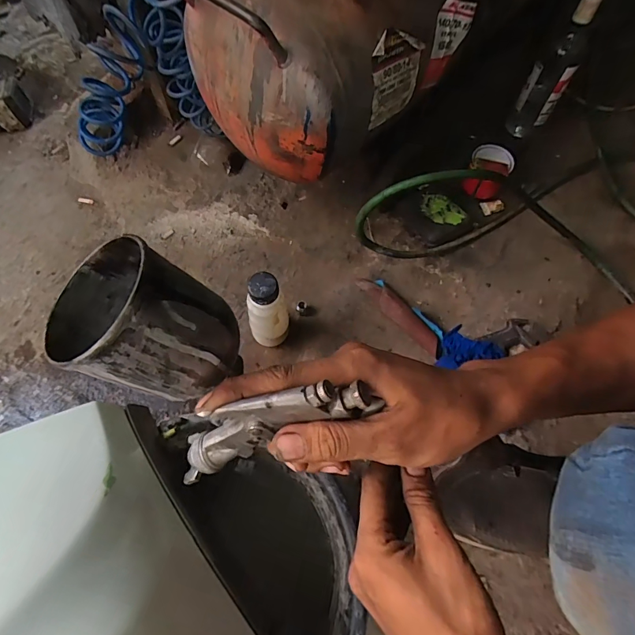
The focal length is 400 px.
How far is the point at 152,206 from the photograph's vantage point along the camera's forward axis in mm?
783

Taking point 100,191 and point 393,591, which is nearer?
point 393,591

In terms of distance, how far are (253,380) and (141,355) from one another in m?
0.063

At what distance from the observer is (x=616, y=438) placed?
0.214 metres

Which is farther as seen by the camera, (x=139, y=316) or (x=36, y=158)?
(x=36, y=158)

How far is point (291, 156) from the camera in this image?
1.744ft

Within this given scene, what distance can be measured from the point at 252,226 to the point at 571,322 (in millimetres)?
578

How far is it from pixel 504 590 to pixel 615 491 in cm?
44.0

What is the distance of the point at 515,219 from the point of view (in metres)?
0.749

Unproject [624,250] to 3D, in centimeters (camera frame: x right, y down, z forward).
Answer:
(53.6, -12.3, 74.5)

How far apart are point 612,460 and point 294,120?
440 mm

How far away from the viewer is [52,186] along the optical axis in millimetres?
846

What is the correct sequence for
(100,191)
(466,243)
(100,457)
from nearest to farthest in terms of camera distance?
(100,457)
(466,243)
(100,191)

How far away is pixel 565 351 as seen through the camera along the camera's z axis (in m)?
0.309

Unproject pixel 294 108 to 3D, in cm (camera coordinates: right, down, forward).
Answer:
(-2.8, -25.1, 46.2)

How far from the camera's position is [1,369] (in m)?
0.661

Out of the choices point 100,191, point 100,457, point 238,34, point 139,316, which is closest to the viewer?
point 139,316

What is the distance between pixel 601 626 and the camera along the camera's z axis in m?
0.186

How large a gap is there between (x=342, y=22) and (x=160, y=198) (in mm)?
504

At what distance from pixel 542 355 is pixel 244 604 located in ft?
0.975

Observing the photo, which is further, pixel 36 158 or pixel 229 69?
pixel 36 158

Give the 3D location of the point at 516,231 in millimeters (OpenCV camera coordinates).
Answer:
(357, -158, 747)

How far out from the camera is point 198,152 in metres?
0.780
